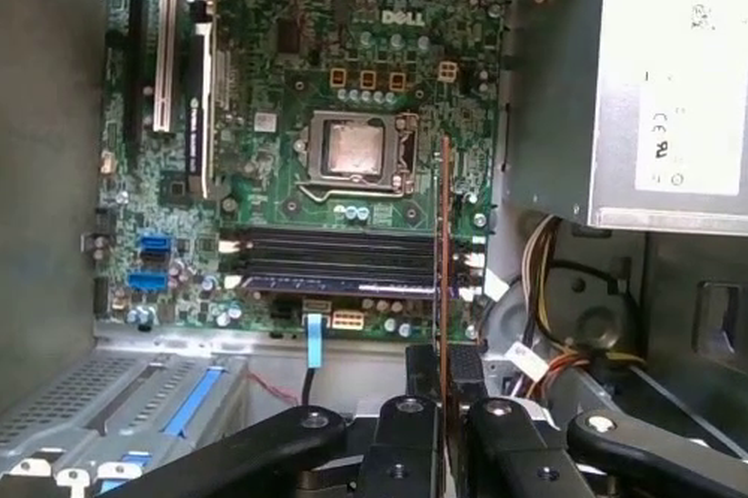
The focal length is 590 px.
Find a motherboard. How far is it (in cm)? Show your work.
Position in the image: (283, 100)
Edge pixels: (103, 114), (494, 146)
Size in pixels = √((494 − 103)² + (146 − 114)²) = 392 px
True size ≈ 24.4 cm
Distance = focal length × true size / size in pixels = 590 × 24.4 / 392 = 36.7 cm
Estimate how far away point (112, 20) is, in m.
0.360
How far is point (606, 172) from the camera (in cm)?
23.3
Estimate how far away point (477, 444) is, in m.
0.110
